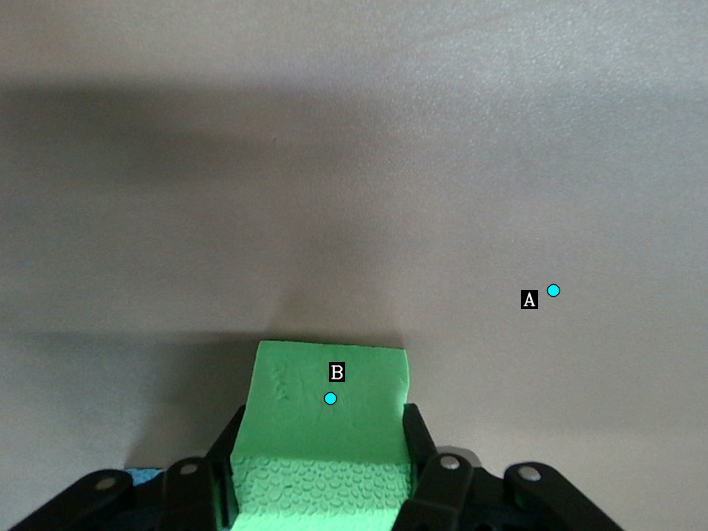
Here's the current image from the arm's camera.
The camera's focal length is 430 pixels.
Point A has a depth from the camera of seventeen centimetres.
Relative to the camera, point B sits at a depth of fourteen centimetres.
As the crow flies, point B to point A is ten centimetres.
